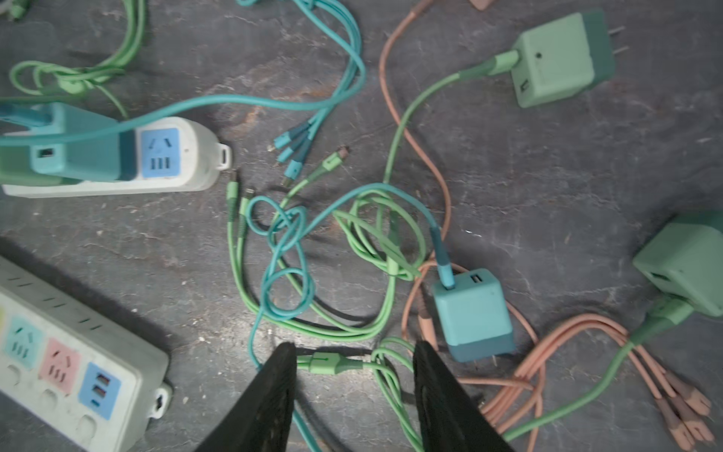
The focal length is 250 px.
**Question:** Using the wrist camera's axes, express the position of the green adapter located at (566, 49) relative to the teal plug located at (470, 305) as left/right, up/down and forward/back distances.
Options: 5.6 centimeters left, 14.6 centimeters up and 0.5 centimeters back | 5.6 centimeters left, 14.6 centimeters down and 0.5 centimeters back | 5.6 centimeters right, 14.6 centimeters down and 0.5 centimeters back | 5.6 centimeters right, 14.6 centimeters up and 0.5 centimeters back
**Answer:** 5.6 centimeters right, 14.6 centimeters up and 0.5 centimeters back

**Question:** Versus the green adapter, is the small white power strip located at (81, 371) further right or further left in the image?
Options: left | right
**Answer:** left

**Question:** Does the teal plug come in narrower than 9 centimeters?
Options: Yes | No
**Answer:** Yes

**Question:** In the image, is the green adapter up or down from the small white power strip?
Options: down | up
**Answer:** up

